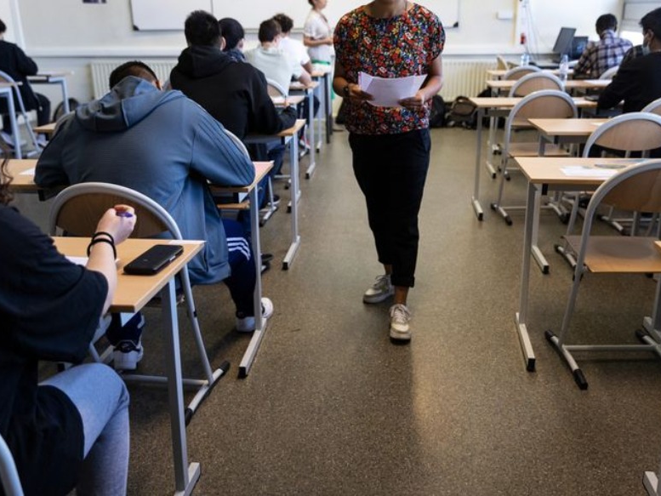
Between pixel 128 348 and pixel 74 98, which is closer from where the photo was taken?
pixel 128 348

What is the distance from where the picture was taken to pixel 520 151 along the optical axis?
14.2ft

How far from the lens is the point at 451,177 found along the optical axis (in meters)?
5.40

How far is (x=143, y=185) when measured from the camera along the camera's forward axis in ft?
6.34

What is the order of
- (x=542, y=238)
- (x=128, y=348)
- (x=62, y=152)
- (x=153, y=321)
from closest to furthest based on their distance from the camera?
(x=62, y=152) → (x=128, y=348) → (x=153, y=321) → (x=542, y=238)

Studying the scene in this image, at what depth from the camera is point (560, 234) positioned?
393cm

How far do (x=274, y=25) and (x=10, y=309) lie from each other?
15.0ft

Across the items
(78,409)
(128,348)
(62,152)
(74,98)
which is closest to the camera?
(78,409)

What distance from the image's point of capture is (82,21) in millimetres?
8396

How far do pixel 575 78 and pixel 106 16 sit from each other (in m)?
5.83

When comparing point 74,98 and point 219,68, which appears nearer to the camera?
point 219,68

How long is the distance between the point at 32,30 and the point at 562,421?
8.62m

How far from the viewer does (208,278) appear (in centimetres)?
211

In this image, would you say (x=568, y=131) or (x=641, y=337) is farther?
(x=568, y=131)

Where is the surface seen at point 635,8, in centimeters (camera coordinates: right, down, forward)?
(356, -280, 751)

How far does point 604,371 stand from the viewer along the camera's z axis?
240 cm

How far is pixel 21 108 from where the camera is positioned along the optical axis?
20.4 ft

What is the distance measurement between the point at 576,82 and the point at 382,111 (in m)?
3.59

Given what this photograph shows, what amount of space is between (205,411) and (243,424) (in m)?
0.16

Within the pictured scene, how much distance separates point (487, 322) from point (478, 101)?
2.21 metres

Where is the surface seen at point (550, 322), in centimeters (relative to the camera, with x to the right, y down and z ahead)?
(96, 32, 280)

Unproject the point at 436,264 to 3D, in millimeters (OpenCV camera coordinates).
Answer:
(577, 88, 3490)

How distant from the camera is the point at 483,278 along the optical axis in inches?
129
